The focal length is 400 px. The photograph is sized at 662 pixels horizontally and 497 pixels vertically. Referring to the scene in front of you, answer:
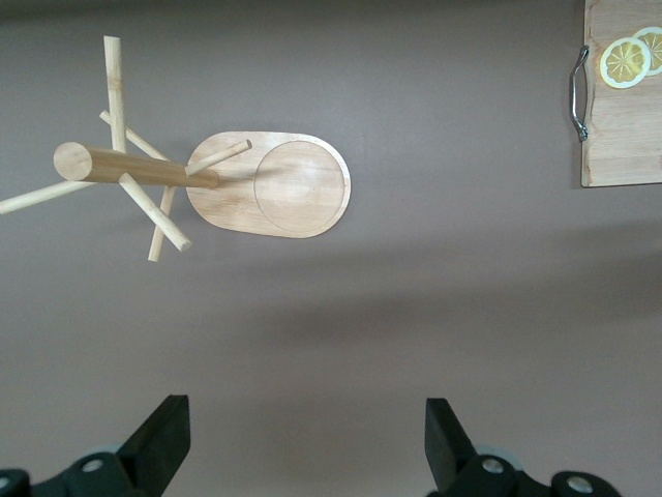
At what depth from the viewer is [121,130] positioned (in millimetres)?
295

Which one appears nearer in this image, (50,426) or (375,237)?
(375,237)

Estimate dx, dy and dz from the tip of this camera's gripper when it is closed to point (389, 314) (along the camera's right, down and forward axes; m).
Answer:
(0.088, 0.024, 0.402)

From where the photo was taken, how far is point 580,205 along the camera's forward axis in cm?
54.1

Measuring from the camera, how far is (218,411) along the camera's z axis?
0.589m

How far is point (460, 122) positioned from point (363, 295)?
10.44 inches

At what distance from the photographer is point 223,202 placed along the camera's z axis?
0.538 m

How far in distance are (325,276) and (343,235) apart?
6.3cm

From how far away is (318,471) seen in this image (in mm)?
604

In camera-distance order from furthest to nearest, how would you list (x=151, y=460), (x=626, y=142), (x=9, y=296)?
1. (x=9, y=296)
2. (x=626, y=142)
3. (x=151, y=460)

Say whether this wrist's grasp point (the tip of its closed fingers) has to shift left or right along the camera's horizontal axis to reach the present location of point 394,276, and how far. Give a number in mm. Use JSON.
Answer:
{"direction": "right", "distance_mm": 94}

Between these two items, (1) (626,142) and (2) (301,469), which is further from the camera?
(2) (301,469)

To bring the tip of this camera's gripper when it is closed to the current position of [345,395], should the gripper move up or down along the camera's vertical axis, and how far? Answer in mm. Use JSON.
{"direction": "down", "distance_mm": 145}

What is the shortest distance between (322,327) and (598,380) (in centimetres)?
41.1

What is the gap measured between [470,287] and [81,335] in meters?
0.559

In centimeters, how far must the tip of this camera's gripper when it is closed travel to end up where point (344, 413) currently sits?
46.0

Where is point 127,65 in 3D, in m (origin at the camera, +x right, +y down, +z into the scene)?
(-0.268, -0.243, 0.516)

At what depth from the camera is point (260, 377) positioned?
581 millimetres

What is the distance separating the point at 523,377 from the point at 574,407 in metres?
0.092

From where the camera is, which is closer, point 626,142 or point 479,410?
point 626,142

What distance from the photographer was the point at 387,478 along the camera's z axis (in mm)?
605

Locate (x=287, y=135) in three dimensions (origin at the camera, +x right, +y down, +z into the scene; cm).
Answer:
(-6.2, -15.4, 52.5)

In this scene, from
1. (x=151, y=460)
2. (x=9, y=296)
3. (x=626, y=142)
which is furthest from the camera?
(x=9, y=296)

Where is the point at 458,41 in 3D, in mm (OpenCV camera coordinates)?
(160, -270, 510)

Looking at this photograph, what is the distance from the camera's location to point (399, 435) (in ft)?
1.949

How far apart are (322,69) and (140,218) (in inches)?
12.43

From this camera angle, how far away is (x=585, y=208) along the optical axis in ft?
1.778
